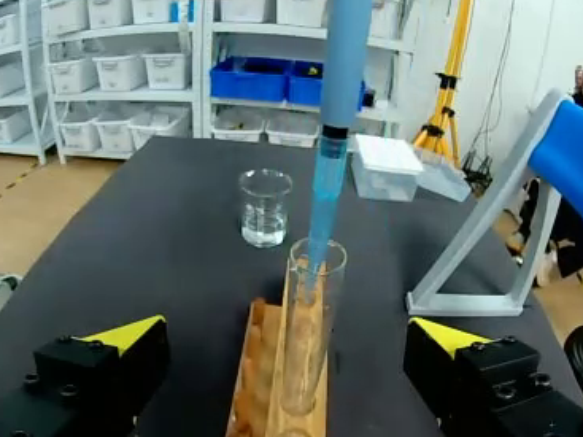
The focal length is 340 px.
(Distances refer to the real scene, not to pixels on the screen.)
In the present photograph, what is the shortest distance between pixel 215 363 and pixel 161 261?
0.526 ft

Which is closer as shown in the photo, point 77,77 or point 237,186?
point 237,186

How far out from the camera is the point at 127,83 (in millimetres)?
1760

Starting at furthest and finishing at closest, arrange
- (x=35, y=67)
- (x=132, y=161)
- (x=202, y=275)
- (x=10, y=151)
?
(x=10, y=151), (x=35, y=67), (x=132, y=161), (x=202, y=275)

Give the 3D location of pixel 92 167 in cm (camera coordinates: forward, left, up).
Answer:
(205.5, 140.3, 34.7)

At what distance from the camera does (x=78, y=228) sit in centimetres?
42.1

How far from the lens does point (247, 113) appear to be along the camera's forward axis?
2082 mm

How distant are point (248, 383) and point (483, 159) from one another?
2743 mm

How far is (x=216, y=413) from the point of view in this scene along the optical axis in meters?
0.247

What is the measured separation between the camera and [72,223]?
428mm

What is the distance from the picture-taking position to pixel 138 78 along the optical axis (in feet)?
6.061

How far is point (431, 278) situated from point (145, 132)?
76.55 inches

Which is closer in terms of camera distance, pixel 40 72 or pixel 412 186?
pixel 412 186

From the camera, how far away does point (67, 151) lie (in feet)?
6.612

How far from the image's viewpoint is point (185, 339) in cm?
30.6

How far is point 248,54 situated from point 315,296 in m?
2.352

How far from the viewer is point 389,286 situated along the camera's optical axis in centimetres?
39.0

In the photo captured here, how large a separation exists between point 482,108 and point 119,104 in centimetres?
271.2

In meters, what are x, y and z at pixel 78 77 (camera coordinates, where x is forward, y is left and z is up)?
(1.697, 1.370, 0.893)

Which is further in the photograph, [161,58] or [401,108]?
[401,108]

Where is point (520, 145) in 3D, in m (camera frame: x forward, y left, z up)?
(0.242, -0.204, 0.063)

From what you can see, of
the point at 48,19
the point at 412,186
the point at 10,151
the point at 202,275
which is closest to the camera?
the point at 202,275

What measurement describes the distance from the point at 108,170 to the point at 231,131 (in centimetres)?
92.0
